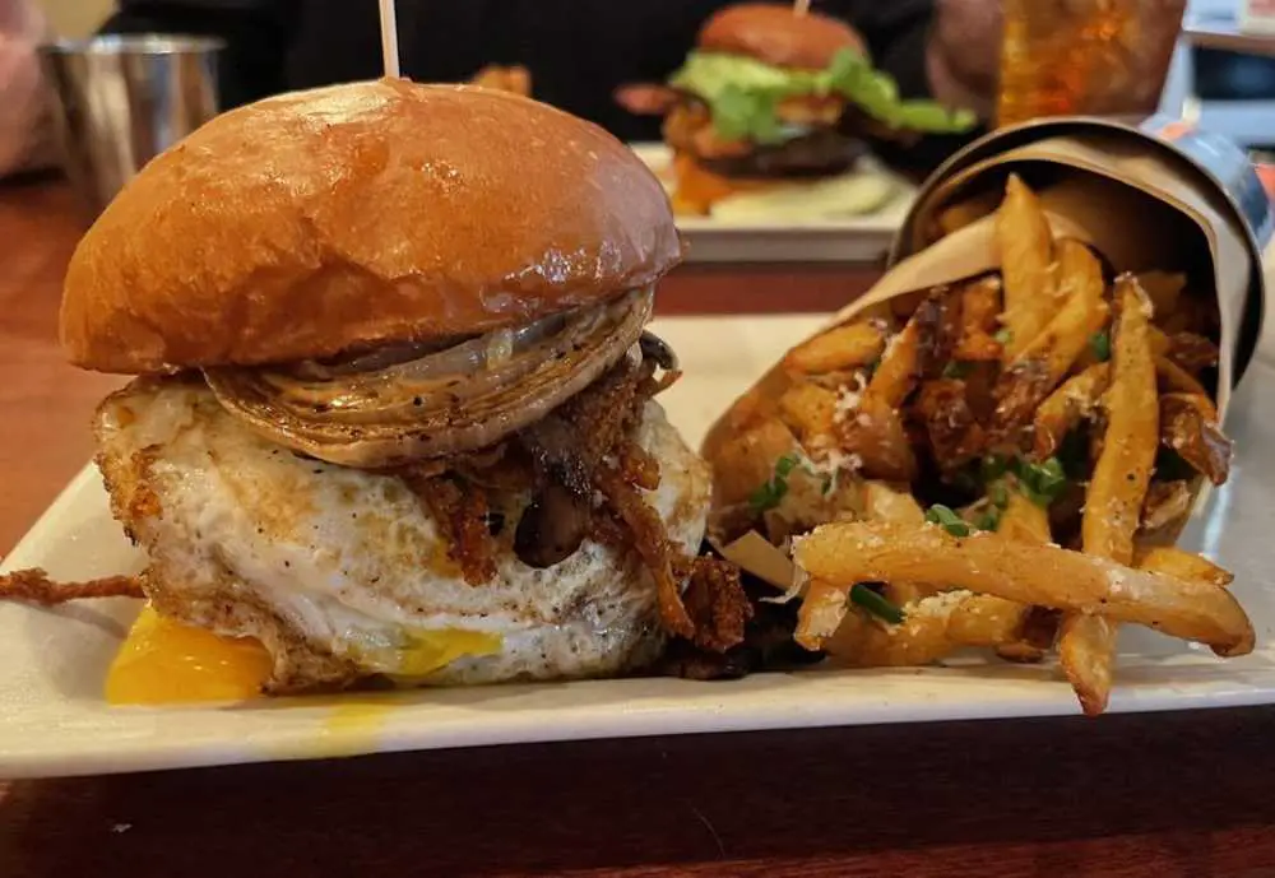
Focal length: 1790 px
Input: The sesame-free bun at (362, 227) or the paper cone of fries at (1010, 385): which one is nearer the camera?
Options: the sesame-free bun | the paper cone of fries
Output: the sesame-free bun
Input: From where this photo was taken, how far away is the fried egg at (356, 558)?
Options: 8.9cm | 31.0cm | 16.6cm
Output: 31.0cm
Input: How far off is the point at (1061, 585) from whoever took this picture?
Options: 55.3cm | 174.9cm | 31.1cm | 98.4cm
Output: 31.1cm
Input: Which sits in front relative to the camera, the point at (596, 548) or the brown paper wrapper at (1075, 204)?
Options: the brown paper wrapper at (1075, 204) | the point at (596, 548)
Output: the point at (596, 548)
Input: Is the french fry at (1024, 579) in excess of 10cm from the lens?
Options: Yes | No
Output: Yes
